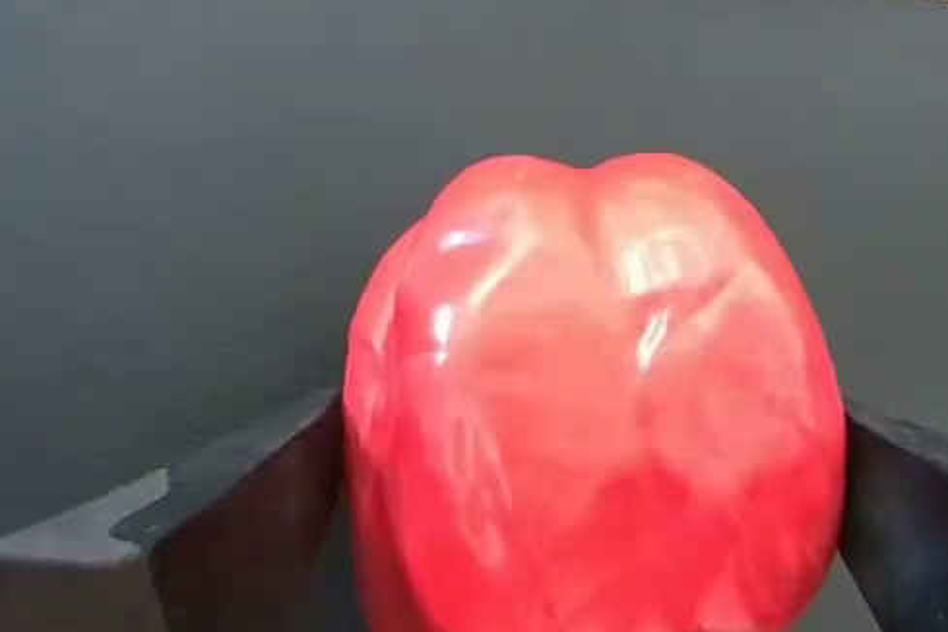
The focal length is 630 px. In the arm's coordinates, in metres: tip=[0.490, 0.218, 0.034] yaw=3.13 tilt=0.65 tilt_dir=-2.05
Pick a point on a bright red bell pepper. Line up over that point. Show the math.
Bright red bell pepper: at (600, 398)
Where the gripper would land: (575, 416)
Offset right in the image: about -0.008 m (as if seen from straight overhead; perspective puts the point's pixel right of the landing spot)
Offset up in the image: about 0.001 m
Image right, in the arm's axes = (cos(yaw), sin(yaw)) = (cos(3.13), sin(3.13)) = (-1.000, 0.012)
Image up, in the arm's axes = (-sin(yaw), cos(yaw)) = (-0.012, -1.000)
Move = offset right * image right + offset up * image up = -0.008 * (-1.000, 0.012) + 0.001 * (-0.012, -1.000) = (0.008, -0.001) m
New position = tip + move = (0.490, 0.218) + (0.008, -0.001) = (0.498, 0.217) m
Distance to move = sqrt(0.008^2 + (-0.001)^2) = 0.008 m
Lined up before the move (within 0.02 m)? 0.008 < 0.02, so yes
